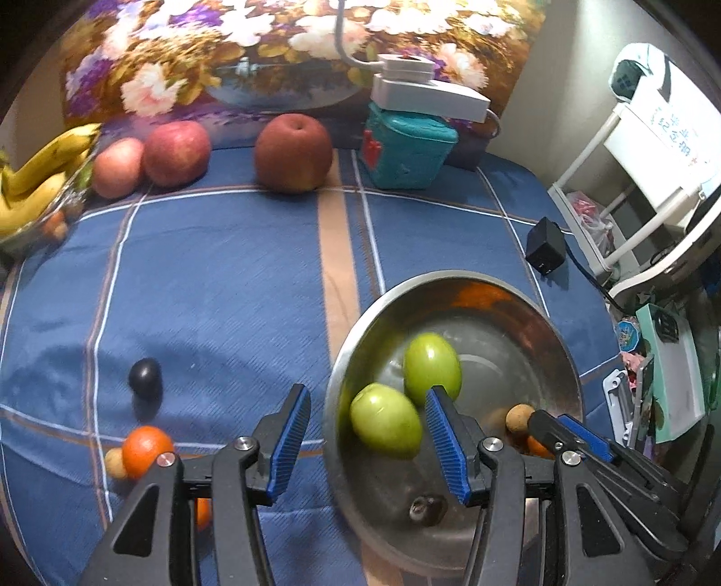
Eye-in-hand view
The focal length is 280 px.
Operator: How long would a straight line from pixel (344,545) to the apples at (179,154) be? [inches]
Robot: 13.3 inches.
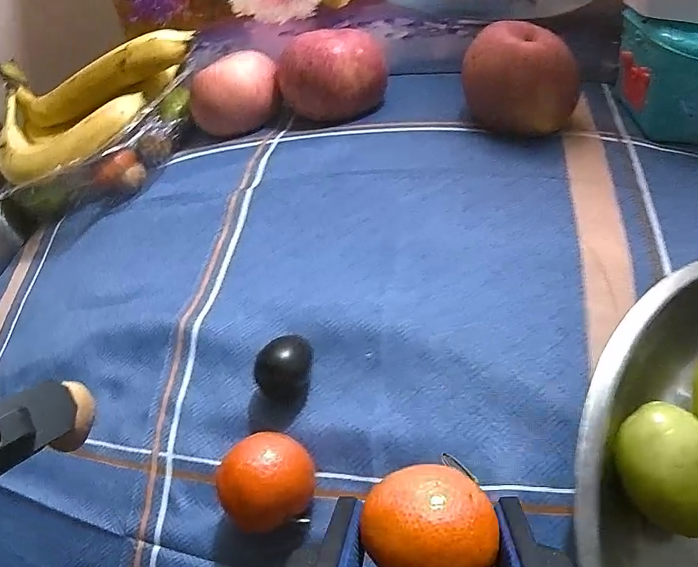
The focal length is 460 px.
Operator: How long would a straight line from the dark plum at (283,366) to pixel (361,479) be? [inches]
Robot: 2.2 inches.
